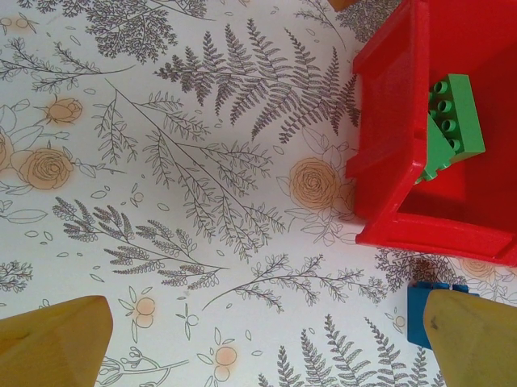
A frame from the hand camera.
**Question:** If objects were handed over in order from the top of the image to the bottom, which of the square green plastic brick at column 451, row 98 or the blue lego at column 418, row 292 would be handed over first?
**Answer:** the square green plastic brick

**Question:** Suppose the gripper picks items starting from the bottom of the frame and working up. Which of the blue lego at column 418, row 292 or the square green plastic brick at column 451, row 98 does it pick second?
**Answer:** the square green plastic brick

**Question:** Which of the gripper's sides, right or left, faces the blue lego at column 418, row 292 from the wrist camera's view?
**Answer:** right

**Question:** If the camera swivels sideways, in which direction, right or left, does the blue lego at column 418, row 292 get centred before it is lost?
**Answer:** right

